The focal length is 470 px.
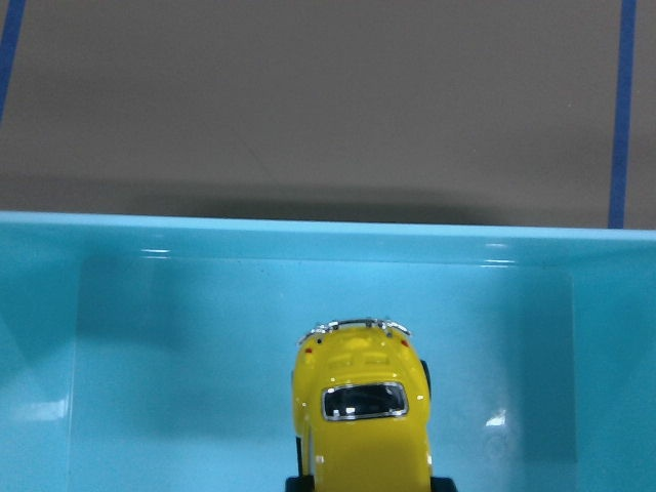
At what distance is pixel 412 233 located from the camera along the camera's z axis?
0.18m

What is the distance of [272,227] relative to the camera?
179 mm

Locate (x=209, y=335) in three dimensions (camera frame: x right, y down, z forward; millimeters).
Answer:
(-68, 53, 272)

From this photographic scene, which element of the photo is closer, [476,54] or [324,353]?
[324,353]

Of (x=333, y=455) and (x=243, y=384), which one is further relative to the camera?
(x=243, y=384)

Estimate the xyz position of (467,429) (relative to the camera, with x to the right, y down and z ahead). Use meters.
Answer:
(0.080, 0.107, 0.271)

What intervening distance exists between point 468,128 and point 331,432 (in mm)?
208

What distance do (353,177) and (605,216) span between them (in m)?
0.15

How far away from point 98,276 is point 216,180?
87mm

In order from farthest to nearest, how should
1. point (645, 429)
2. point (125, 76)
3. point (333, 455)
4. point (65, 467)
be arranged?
point (125, 76) > point (65, 467) > point (645, 429) > point (333, 455)

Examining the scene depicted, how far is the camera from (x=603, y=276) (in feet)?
0.84

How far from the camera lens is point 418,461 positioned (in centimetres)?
13.8

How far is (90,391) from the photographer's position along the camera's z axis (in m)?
0.27

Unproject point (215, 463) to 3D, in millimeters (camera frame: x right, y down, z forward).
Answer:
(-64, 124, 267)

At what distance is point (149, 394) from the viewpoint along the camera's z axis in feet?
0.88

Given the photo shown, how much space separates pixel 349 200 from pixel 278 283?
64 millimetres

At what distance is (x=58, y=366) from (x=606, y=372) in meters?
0.30

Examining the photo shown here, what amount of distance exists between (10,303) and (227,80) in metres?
0.17

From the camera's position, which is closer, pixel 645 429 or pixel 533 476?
pixel 645 429

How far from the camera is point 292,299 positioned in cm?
27.4

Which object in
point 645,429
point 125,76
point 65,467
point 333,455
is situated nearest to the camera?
point 333,455

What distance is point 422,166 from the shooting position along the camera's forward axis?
0.28m

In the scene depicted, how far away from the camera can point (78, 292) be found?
0.27 metres
